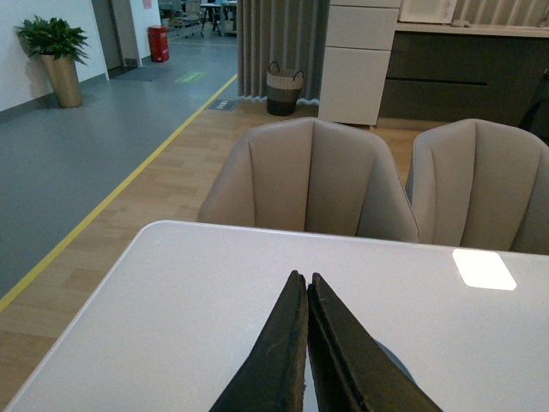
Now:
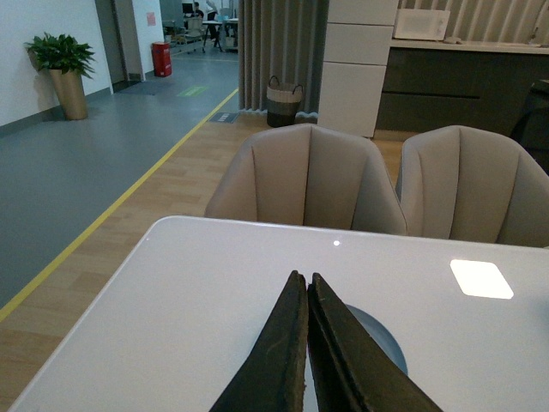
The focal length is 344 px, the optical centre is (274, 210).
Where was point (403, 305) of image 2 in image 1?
[416, 325]
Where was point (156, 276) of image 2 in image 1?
[143, 291]
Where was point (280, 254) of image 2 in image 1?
[279, 264]
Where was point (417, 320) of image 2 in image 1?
[432, 344]
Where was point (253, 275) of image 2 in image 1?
[250, 289]
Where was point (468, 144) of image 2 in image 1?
[485, 140]
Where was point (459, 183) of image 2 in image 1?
[473, 182]
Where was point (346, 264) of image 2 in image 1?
[353, 276]
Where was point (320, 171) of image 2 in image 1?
[323, 169]
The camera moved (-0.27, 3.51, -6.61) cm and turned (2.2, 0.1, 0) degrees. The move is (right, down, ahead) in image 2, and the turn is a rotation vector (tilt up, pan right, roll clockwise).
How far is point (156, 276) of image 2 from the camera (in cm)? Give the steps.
Same point in image 1: (143, 291)
Lens distortion: small
Corrected for the turn = (143, 291) rotated by (-2.2, -0.1, 0) degrees = (141, 305)
Shift in y = 305 - 276 = 29 px
Pixels from centre = 305 - 210 = 95 px
Depth = (focal length × move down - pixels from centre × move ahead) / shift = (344 × 3.51 - 95 × (-6.61)) / 29 = (1207.44 - (-627.95)) / 29 = 1835.39 / 29 = 63.3 cm
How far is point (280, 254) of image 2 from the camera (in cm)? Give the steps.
Same point in image 1: (279, 264)
Lens distortion: small
Corrected for the turn = (279, 264) rotated by (-2.2, -0.1, 0) degrees = (278, 278)
Shift in y = 278 - 254 = 24 px
Pixels from centre = 278 - 210 = 68 px
Depth = (focal length × move down - pixels from centre × move ahead) / shift = (344 × 3.51 - 68 × (-6.61)) / 24 = (1207.44 - (-449.48)) / 24 = 1656.92 / 24 = 69.0 cm
